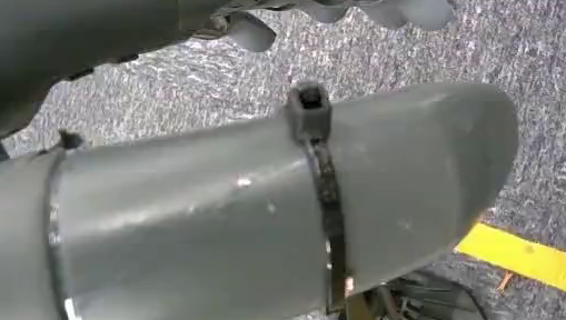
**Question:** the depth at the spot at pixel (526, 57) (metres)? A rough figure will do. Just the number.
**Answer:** 0.53

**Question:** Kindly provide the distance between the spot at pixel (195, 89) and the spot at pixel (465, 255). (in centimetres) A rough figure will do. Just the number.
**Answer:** 47

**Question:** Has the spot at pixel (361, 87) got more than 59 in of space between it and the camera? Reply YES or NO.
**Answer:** NO

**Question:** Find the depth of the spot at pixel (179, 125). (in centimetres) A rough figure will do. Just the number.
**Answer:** 80

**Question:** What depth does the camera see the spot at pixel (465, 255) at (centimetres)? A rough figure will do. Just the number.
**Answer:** 57

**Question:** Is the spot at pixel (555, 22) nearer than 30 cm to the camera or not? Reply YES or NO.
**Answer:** NO

